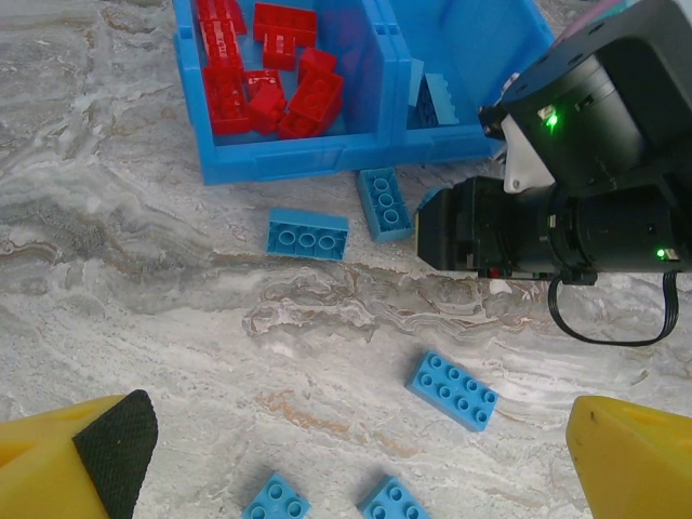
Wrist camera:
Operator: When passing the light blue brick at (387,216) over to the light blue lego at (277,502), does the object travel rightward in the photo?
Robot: no
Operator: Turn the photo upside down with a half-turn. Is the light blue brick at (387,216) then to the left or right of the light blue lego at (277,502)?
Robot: left
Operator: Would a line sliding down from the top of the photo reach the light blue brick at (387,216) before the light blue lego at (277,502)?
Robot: yes
